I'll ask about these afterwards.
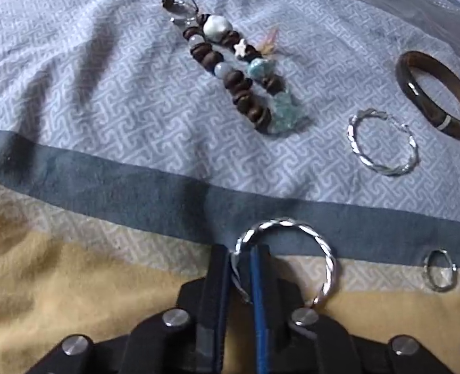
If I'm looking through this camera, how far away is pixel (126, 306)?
roughly 97 mm

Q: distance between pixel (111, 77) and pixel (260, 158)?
roughly 78 mm

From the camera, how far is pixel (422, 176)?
roughly 143 mm

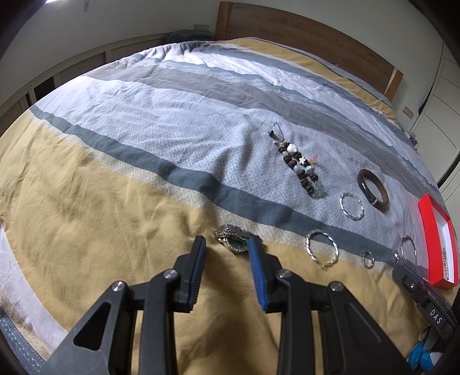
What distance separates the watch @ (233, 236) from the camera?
roughly 140 mm

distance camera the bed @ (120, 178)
roughly 151 mm

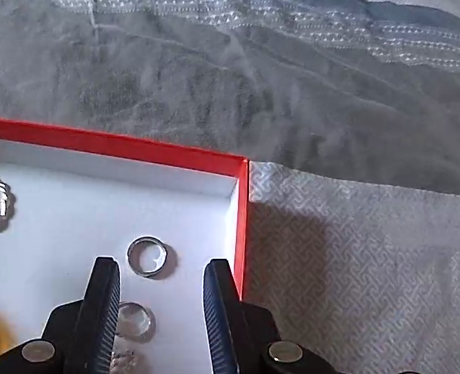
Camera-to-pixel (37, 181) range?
roughly 218 mm

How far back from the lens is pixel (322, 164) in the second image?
roughly 212 mm

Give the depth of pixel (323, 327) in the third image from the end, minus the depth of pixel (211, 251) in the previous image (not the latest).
-53 mm

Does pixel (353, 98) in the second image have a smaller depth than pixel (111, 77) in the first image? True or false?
false

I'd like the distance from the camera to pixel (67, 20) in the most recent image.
roughly 304 mm

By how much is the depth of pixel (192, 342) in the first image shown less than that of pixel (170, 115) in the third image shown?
185 mm

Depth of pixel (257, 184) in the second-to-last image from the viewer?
roughly 176 mm

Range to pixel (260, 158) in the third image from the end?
roughly 132 mm

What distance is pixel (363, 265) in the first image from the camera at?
roughly 118 mm

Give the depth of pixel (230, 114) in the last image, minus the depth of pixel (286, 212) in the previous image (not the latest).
110 mm

